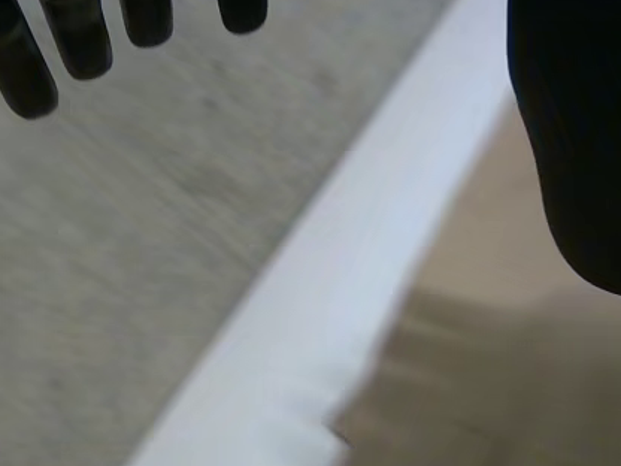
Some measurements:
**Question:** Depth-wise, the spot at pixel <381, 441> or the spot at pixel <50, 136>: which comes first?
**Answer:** The spot at pixel <381, 441>.

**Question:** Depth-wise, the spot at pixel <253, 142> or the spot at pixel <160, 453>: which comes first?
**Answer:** The spot at pixel <160, 453>.

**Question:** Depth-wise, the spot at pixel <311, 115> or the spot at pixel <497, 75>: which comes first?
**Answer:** The spot at pixel <497, 75>.

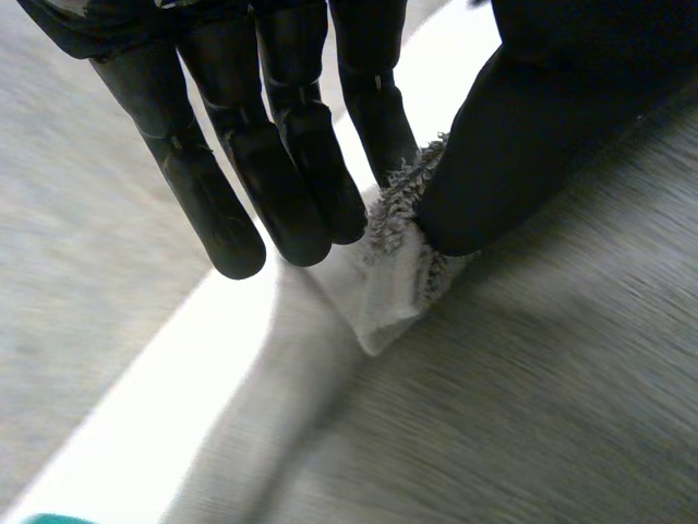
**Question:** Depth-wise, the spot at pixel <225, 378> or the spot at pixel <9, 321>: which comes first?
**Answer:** The spot at pixel <225, 378>.

